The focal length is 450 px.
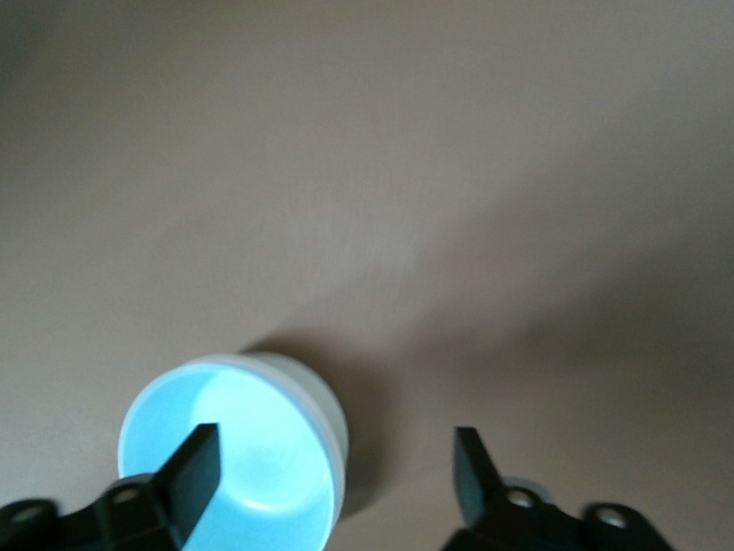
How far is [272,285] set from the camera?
10.73 inches

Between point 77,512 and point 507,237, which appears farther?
point 507,237

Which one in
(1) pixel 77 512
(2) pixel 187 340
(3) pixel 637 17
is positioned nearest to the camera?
(1) pixel 77 512

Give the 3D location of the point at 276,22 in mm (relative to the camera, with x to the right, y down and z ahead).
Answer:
(-54, -147, 254)

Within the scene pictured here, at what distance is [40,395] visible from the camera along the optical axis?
33.1 centimetres

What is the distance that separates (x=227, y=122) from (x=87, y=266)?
0.146 m

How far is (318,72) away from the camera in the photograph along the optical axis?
9.86 inches

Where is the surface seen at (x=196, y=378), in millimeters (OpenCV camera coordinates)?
(-102, 59, 259)

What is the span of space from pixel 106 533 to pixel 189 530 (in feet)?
0.111

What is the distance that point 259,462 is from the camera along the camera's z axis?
272mm

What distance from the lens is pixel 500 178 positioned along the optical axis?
9.12 inches

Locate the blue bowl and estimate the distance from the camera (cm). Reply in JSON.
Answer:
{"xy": [247, 460], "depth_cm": 27.3}

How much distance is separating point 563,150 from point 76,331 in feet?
1.109

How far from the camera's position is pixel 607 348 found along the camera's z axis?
0.746ft

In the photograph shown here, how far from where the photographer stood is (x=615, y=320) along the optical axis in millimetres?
225

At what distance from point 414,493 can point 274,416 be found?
95 mm

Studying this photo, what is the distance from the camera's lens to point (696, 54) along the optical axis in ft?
0.667

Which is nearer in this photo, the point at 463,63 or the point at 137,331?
the point at 463,63
